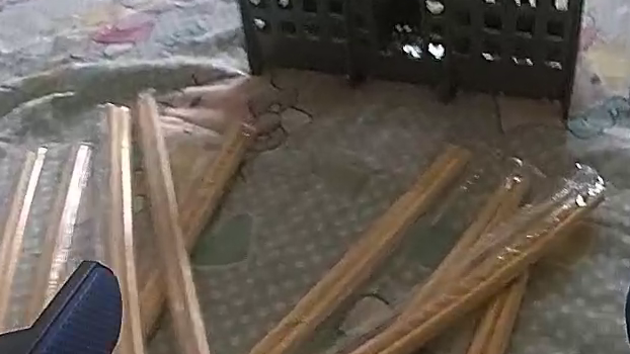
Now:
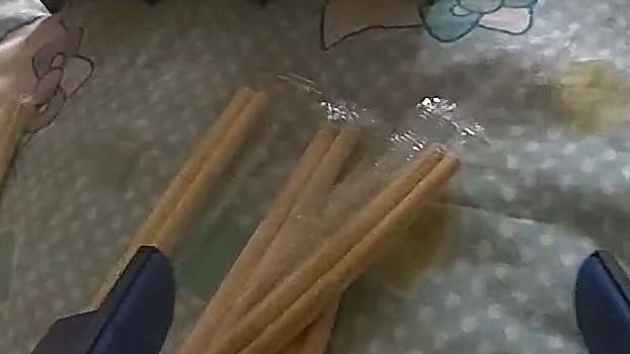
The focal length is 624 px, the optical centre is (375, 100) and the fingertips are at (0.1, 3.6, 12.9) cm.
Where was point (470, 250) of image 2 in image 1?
[606, 249]
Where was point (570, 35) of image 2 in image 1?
out of view
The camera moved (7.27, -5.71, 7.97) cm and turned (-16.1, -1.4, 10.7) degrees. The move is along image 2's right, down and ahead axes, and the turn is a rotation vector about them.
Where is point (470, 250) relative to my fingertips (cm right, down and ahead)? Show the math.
In image 1: (606, 249)
Lens distortion: significant, but it mostly cancels in the depth
Corrected for the turn = (606, 249) rotated by (16.1, 1.4, -10.7) degrees = (627, 26)
Parallax in y = 26 - 250 = -224 px
Pixels from centre = 26 - 100 = -74 px
Depth = (focal length * move down - pixels from centre * move ahead) / parallax = (624 * (-5.71) - (-74) * 7.97) / (-224) = (-3563.04 - (-589.78)) / (-224) = -2973.26 / (-224) = 13.3 cm
Right of the camera = (x - centre x) * depth / focal length = (470 - 375) * 13.3 / 624 = 2.0 cm
Down from the camera = (y - centre y) * depth / focal length = (250 - 100) * 13.3 / 624 = 3.2 cm
From the fingertips = (right, down, depth) - fingertips = (2.0, 3.2, 13.3) - (0.1, 3.6, 12.9) = (1.9, -0.4, 0.4) cm
Is that point where the fingertips would close? yes
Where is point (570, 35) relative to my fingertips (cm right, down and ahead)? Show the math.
In image 1: out of view, so can't triangulate
Depth by eye: about 16.6 cm
Right of the camera: about 5.4 cm
Down from the camera: about -1.8 cm
From the fingertips = (right, down, depth) - fingertips = (5.4, -1.8, 16.6) - (0.1, 3.6, 12.9) = (5.3, -5.4, 3.7) cm
Is that point where the fingertips would close? no
